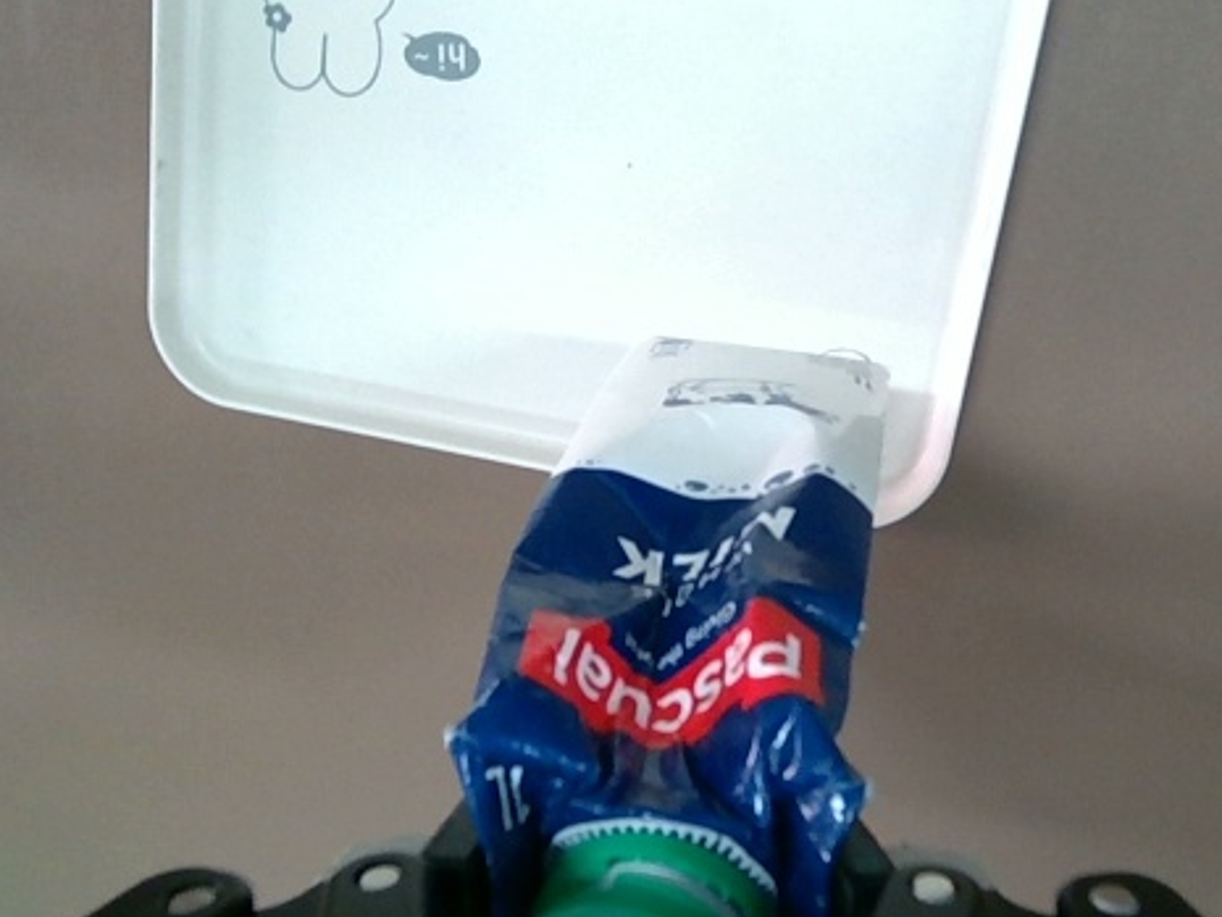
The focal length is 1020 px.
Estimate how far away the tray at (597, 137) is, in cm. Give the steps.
Actual size ~ 31.9 cm
Edge pixels: (154, 76), (1006, 208)
Size in the image = sqrt((1006 - 154)**2 + (208 - 76)**2) = 862 px
Distance = focal length * actual size / size in the image = 1020 * 31.9 / 862 = 37.7 cm
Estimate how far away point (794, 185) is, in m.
0.360
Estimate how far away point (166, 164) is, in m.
0.388
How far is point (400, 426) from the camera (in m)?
0.401
